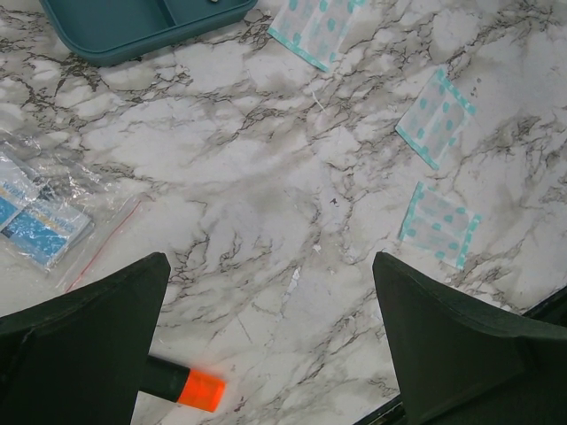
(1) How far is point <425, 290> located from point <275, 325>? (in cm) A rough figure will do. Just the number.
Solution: 23
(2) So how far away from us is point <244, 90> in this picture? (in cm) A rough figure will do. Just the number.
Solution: 30
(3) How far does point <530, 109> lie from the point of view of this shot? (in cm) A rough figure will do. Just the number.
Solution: 41
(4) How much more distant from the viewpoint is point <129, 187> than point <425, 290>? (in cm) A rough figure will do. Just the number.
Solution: 17
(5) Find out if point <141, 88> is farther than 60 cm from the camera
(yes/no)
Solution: no
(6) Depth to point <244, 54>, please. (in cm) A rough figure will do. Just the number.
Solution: 30
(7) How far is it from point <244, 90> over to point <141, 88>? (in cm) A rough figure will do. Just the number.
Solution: 8
